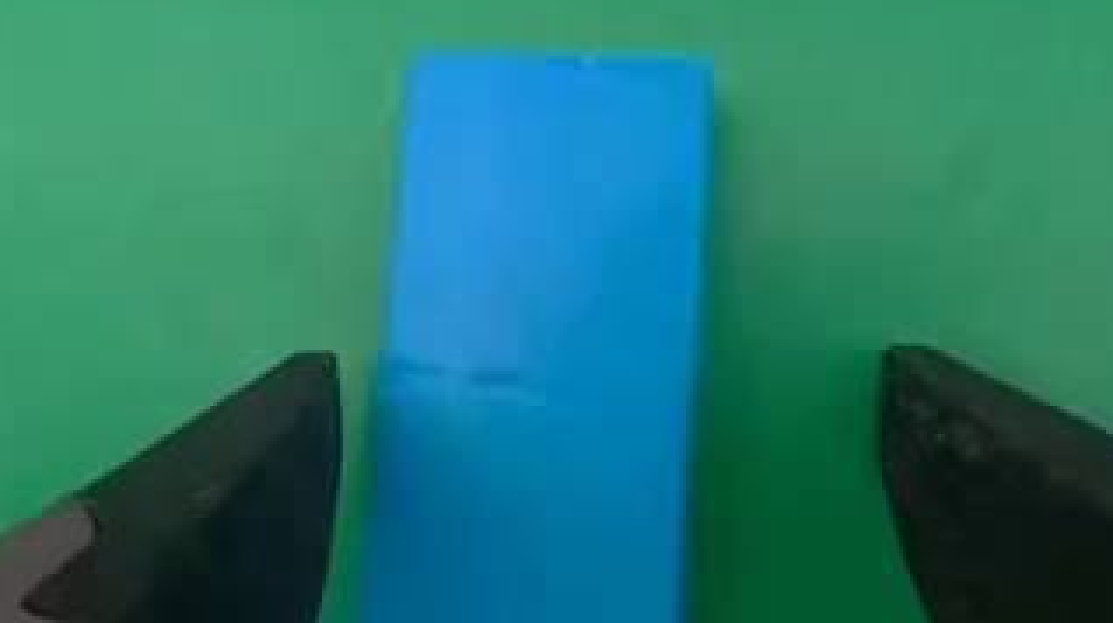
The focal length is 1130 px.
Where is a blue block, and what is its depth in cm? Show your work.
Location: (537, 379)
Edge pixels: (376, 374), (694, 394)
Span in pixels = sqrt((694 - 376)^2 + (394 - 374)^2) = 319 px
Real span: about 2.9 cm
Distance = focal length * real span / span in pixels = 1130 * 2.9 / 319 = 10.3 cm
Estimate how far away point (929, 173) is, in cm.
11.1
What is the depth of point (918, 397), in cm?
9.6
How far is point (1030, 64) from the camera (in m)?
0.111
